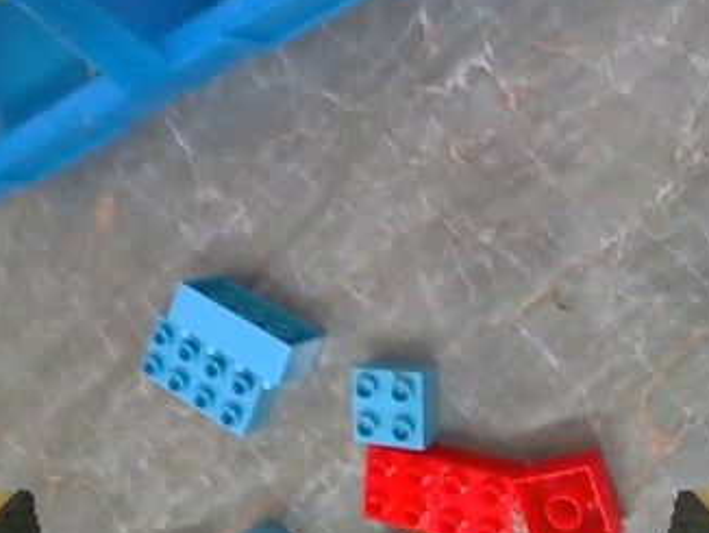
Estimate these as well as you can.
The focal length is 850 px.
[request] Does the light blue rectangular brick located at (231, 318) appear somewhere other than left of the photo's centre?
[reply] no
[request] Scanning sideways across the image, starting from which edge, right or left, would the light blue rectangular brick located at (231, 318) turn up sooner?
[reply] left
